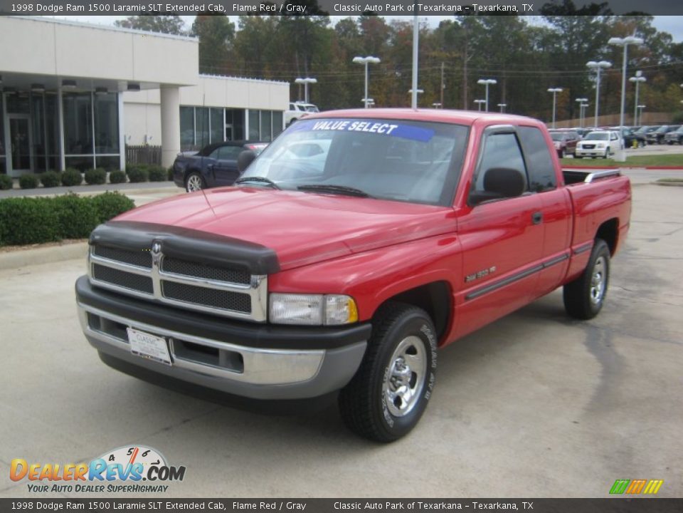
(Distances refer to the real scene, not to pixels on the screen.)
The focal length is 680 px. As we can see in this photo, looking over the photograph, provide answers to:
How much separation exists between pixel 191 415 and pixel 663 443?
2.93 meters

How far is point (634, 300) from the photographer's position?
7.83m

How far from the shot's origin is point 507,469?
3775mm

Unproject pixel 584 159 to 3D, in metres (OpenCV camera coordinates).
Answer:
(15.03, -6.01, 42.34)

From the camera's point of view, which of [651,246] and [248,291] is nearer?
[248,291]

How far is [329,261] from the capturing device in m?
3.59

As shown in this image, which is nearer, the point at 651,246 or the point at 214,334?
the point at 214,334

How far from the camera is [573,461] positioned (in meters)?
3.90

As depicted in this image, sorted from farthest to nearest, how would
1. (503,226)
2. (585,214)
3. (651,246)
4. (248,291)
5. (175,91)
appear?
(175,91) > (651,246) > (585,214) > (503,226) > (248,291)

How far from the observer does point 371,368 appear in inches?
147

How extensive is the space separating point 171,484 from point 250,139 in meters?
33.7

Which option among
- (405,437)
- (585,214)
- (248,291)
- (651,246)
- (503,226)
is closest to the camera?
(248,291)

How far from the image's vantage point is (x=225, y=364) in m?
3.50

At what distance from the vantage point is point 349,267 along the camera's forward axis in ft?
11.9

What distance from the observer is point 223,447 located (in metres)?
3.96

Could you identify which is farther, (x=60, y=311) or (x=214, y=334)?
(x=60, y=311)

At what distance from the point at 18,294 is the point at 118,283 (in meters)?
3.91

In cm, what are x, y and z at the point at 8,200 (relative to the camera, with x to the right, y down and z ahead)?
(-434, -73, 894)

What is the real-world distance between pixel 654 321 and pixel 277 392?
491 centimetres

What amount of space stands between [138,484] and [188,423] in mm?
718

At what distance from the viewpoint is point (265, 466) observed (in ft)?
12.3

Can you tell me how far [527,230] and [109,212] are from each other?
6.98m

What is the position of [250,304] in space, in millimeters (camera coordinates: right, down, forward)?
(-456, 242, 3443)
